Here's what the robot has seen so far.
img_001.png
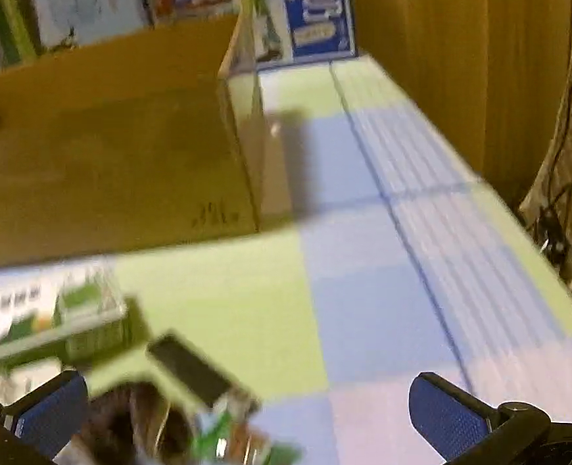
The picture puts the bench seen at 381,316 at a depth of 29.8cm.
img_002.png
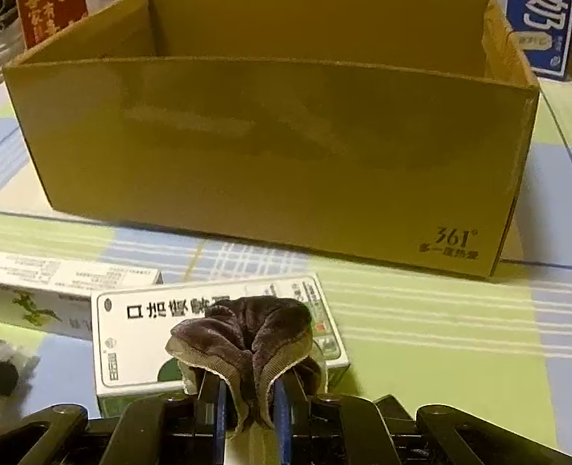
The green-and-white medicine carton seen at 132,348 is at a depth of 20.3cm.
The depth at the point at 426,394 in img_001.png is 11.6cm.
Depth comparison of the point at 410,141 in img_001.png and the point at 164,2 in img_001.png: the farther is the point at 164,2 in img_001.png.
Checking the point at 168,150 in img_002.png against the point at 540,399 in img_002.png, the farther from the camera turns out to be the point at 168,150 in img_002.png.
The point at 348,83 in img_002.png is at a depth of 23.8cm.
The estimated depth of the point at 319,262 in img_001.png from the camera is 34.7cm.
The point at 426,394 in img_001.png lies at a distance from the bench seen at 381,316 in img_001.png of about 18.4cm.
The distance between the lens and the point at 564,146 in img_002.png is 42.3cm.
